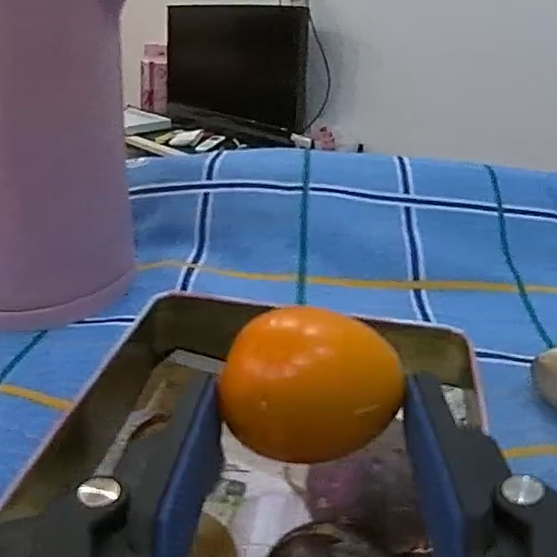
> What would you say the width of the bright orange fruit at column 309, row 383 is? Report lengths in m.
Close to 0.037 metres.
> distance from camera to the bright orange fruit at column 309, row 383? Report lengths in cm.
10.6 centimetres or so.
